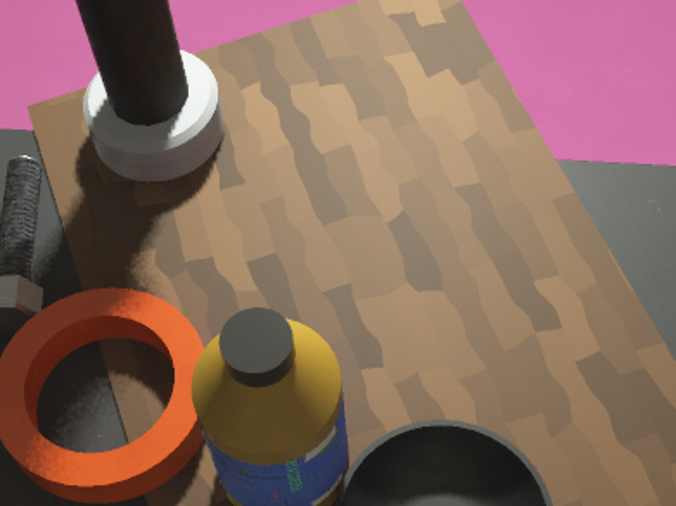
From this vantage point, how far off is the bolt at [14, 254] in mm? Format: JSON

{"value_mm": 636}

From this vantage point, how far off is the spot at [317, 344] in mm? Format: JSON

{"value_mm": 511}

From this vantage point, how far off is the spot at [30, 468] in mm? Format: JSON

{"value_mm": 567}

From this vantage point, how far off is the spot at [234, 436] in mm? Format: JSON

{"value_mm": 494}

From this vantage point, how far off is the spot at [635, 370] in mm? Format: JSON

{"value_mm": 607}

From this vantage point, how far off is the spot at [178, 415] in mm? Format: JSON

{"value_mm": 579}

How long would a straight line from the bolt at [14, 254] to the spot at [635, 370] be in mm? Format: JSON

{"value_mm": 331}

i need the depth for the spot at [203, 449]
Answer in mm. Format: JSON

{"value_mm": 594}

